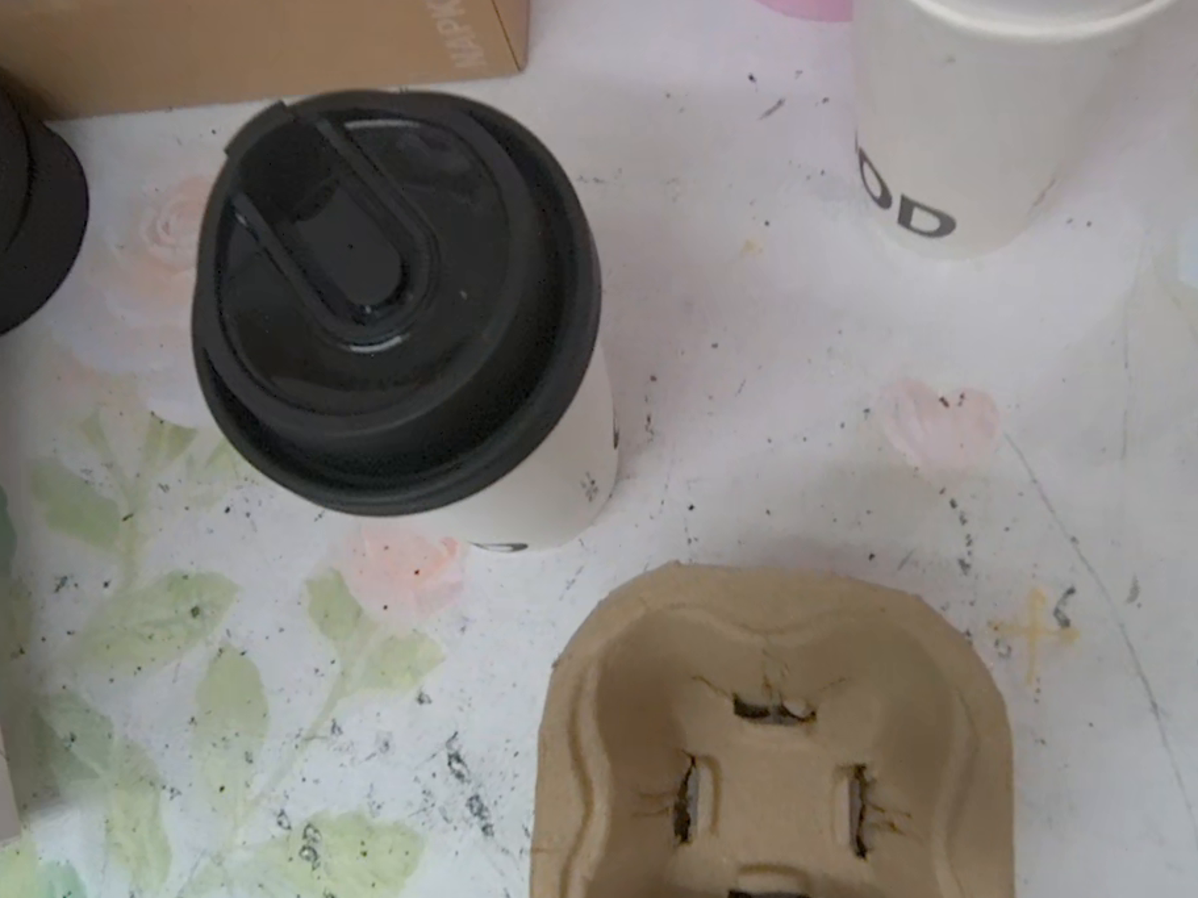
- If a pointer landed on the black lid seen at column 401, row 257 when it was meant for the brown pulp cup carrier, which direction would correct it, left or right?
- Right.
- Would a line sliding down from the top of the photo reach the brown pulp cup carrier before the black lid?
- No.
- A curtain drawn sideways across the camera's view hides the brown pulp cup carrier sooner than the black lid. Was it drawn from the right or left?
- Right.
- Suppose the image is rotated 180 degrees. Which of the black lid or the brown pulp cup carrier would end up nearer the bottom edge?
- The black lid.
